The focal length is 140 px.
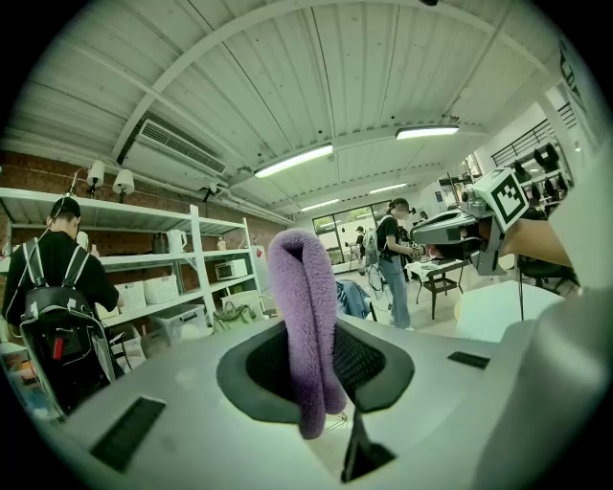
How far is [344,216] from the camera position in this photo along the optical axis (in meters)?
5.099

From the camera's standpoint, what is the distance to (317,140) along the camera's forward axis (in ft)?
6.775

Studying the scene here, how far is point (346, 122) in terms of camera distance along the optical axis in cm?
174.0

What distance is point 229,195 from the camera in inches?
94.96

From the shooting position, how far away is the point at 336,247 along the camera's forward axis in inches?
204.30

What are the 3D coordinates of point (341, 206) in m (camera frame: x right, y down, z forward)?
(1.142, -1.402, 5.077)

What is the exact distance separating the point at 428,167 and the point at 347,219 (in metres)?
3.207

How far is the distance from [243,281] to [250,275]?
0.243 metres

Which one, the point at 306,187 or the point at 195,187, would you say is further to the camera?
the point at 306,187

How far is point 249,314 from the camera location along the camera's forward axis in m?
1.519

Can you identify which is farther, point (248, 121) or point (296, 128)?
point (296, 128)

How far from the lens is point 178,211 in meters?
1.700

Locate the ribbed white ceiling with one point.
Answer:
(315,77)

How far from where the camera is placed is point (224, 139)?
153.9cm

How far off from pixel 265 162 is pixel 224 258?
1.884 metres

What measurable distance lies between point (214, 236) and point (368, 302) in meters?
2.599

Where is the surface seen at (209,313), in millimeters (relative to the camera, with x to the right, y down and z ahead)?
(-1102, 754, 1315)
